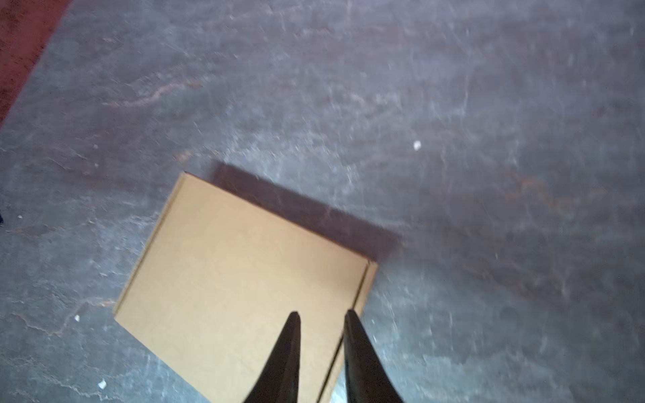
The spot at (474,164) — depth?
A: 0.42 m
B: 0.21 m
B: 0.21 m
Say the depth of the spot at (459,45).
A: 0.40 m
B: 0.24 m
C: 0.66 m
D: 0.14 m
B: 0.24 m
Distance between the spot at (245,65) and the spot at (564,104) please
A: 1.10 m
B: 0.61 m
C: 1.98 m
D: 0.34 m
D: 0.34 m
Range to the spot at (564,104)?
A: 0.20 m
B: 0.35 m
A: 0.20 m
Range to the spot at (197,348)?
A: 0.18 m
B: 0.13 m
A: 0.18 m
